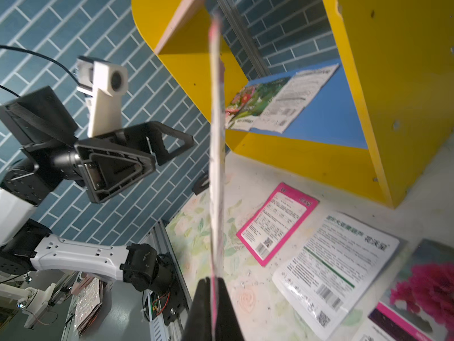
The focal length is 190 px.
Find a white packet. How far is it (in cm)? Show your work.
Pixel: (324, 280)
Edges: (296, 311), (364, 224)
Size in the image = √((364 − 296)² + (311 − 224)²) = 110 px
Actual size ≈ 17.6 cm
Depth = focal length × actual size ÷ size in the image = 190 × 17.6 ÷ 110 = 30.4 cm
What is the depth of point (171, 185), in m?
0.793
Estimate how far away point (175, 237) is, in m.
0.663
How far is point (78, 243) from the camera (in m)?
0.446
